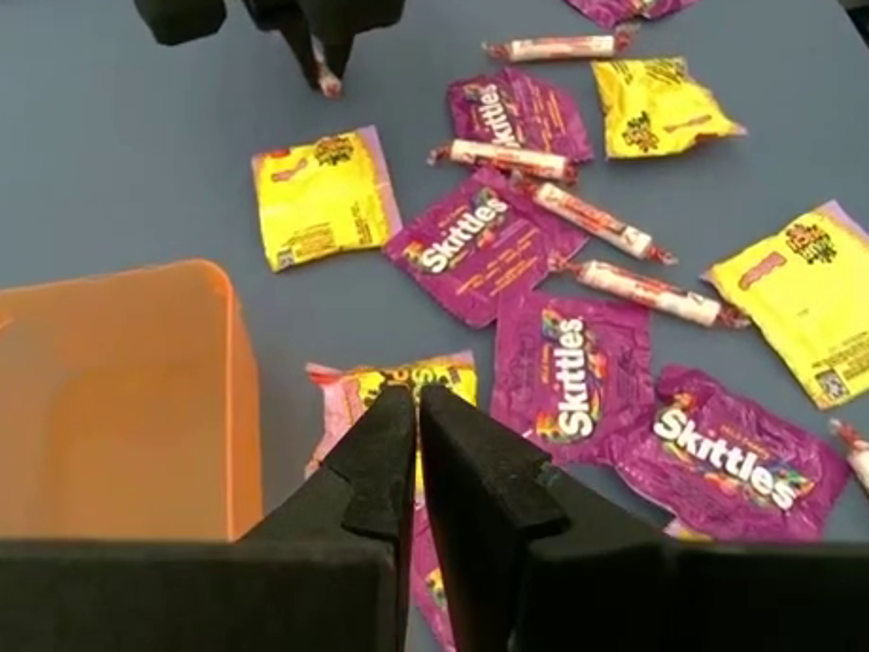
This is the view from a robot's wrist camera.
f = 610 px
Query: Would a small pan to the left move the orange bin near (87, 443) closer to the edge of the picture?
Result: no
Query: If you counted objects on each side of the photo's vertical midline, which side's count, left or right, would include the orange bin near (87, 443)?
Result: left
